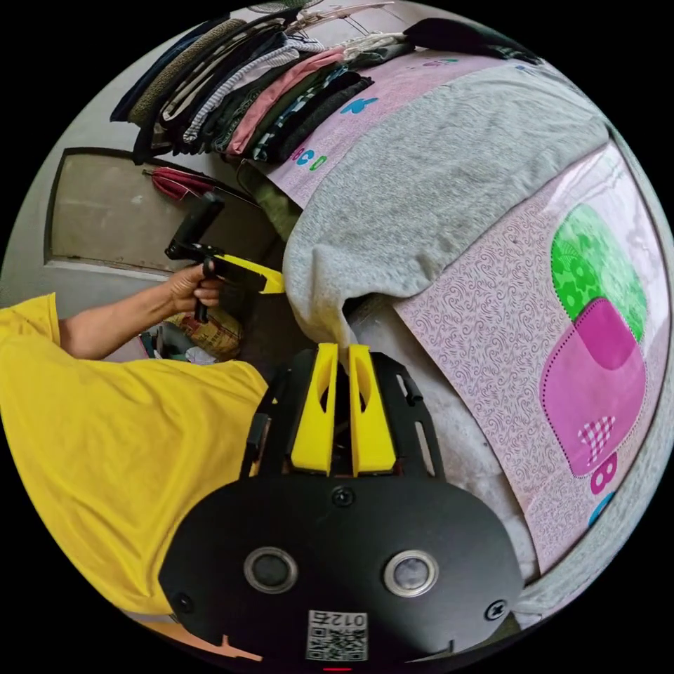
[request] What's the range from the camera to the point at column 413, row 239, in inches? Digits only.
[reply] 6.3
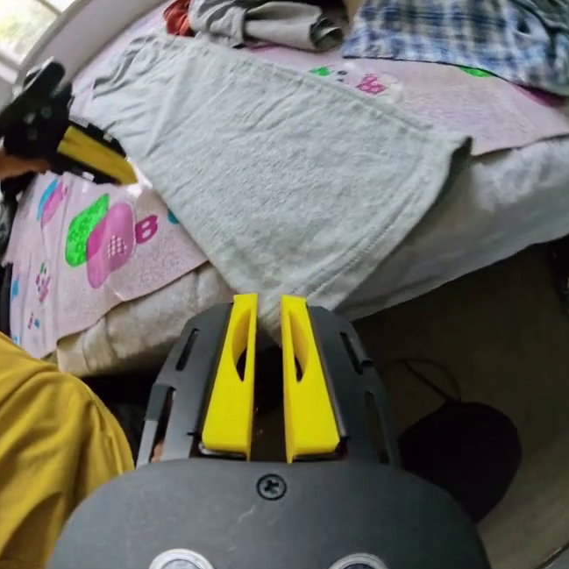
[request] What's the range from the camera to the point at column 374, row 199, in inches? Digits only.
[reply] 8.2
